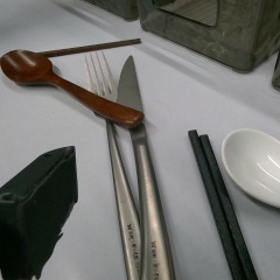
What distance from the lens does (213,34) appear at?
215mm

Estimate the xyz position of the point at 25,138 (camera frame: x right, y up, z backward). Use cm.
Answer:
(-8.9, 0.1, -20.3)

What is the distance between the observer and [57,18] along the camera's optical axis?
14.15 inches

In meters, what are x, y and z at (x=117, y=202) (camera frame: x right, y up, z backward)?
(-0.013, -0.037, -0.151)

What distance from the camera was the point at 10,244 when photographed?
2.47 inches

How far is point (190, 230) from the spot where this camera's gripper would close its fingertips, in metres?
0.05

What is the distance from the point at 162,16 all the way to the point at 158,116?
0.12 m

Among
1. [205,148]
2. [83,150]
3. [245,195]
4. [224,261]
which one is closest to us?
[224,261]

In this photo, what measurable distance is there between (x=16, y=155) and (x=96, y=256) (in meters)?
0.10

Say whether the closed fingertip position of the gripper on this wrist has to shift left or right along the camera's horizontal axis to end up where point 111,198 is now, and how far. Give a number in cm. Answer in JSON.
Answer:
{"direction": "left", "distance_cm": 3.2}

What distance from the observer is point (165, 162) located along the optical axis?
0.544ft

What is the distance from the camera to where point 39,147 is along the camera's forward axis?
19.4cm

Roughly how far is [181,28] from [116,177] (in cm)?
16.3

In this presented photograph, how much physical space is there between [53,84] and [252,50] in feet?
0.56

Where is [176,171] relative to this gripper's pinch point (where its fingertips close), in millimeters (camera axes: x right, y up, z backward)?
(8, -13, -49)

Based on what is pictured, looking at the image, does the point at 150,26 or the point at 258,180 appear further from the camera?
the point at 150,26

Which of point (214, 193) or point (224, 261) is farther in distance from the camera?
point (214, 193)

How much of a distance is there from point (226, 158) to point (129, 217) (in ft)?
0.21

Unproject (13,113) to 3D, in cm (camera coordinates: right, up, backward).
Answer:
(-11.0, 2.3, -22.7)

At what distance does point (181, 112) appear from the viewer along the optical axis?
194 mm

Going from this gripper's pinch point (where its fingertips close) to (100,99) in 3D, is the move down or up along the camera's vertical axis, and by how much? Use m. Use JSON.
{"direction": "up", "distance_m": 0.038}

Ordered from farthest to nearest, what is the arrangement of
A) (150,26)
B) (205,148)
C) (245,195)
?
(150,26)
(205,148)
(245,195)

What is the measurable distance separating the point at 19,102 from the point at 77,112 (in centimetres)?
6.4

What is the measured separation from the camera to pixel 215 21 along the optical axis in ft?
0.68

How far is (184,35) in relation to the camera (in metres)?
0.24

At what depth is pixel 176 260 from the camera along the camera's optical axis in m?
0.12
